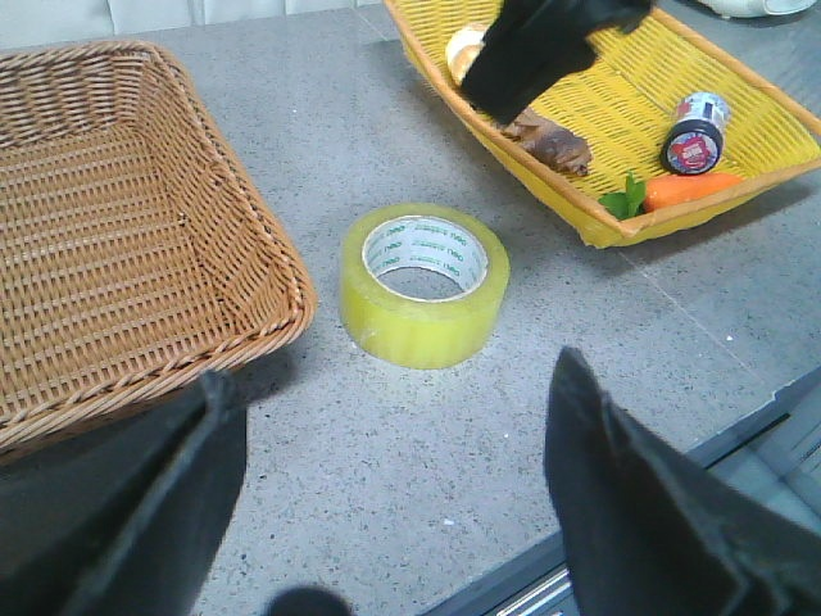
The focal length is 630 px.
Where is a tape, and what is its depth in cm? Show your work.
Pixel: (414, 333)
Edge pixels: (340, 280), (503, 292)
Apparent size = sqrt((503 - 340)**2 + (292 - 280)**2) = 163 px
True size ~ 10.2 cm
Distance from the camera = focal length * true size / apparent size = 630 * 10.2 / 163 = 39.4 cm
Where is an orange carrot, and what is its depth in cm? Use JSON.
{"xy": [668, 191], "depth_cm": 48.8}
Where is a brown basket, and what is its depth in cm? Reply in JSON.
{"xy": [152, 272], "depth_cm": 41.3}
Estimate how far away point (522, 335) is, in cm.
43.2
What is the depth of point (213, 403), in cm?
9.7
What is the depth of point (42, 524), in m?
0.07
